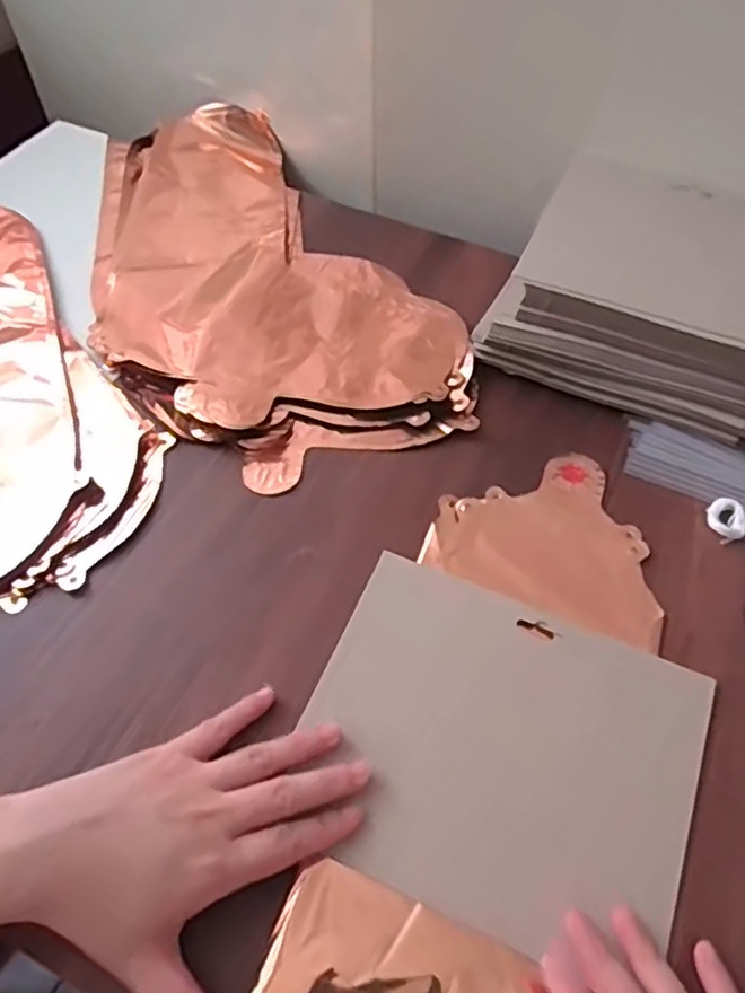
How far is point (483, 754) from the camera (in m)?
0.363
